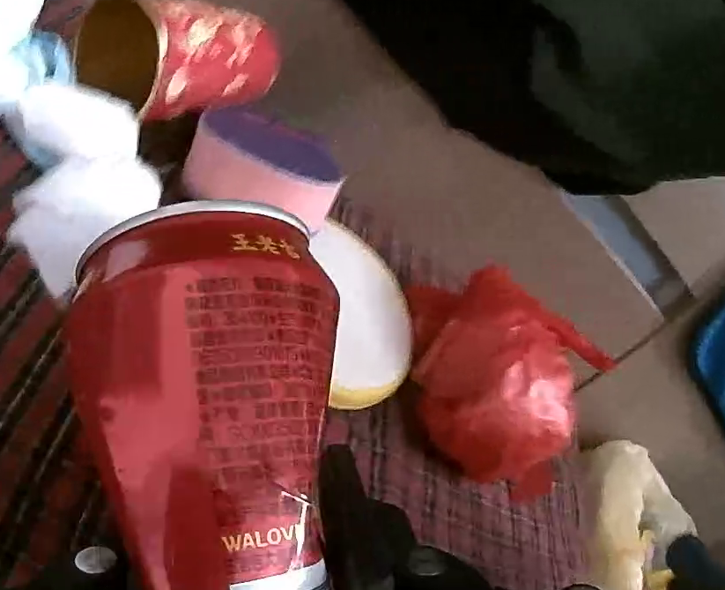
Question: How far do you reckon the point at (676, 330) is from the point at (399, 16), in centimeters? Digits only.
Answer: 30.4

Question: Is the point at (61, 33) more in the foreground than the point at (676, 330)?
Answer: yes

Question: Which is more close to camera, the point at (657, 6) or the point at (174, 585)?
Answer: point at (174, 585)

